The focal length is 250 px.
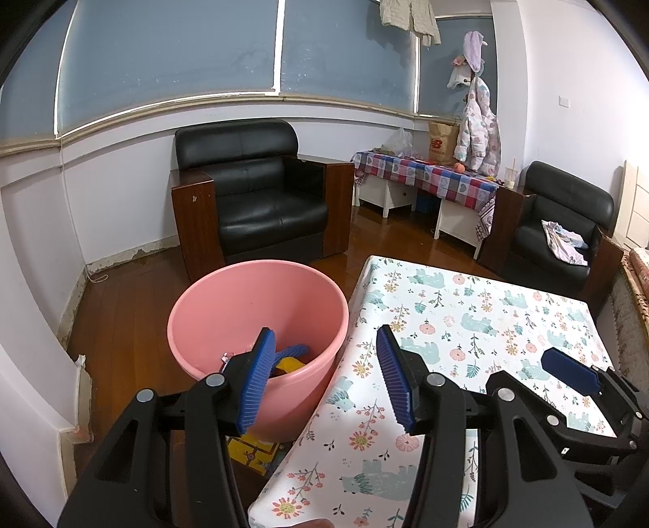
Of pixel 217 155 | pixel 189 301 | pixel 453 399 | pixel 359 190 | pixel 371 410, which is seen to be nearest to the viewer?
pixel 453 399

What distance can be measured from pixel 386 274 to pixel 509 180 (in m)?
1.338

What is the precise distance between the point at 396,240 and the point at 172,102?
5.769ft

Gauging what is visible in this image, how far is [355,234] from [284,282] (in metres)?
1.417

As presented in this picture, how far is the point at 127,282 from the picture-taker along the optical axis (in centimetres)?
114.5

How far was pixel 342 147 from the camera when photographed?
195.6 cm

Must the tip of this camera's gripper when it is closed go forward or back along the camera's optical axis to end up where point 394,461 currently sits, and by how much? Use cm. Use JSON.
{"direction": "forward", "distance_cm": 3.6}

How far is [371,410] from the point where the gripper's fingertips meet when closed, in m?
0.144

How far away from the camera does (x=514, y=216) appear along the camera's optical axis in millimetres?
1110

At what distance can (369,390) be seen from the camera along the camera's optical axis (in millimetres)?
236

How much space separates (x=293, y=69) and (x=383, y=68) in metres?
0.948

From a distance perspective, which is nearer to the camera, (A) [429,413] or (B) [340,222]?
(A) [429,413]

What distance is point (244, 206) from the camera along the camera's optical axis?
1.163 m

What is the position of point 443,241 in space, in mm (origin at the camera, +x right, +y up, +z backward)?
(876, 193, -1709)

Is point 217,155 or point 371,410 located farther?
point 217,155

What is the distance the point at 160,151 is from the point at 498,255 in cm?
219.8

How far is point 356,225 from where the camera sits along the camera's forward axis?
189.9 centimetres

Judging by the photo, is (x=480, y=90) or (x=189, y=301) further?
(x=480, y=90)

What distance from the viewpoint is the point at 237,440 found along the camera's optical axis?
1.088 ft

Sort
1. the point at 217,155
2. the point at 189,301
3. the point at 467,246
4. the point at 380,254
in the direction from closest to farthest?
the point at 189,301 → the point at 217,155 → the point at 380,254 → the point at 467,246

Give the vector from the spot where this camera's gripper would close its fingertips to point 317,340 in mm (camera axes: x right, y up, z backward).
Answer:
(-12, -79, -251)

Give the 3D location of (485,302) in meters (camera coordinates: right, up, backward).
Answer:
(0.270, -0.059, -0.359)

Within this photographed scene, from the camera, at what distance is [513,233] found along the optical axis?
1142 mm

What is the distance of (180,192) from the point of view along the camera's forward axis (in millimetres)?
805

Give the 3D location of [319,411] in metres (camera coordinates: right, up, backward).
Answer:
(-0.006, -0.138, -0.212)

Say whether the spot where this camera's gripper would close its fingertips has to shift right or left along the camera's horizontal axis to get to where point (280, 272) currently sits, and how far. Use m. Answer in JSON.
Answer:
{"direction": "left", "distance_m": 0.069}

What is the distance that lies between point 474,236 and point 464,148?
2.148 ft
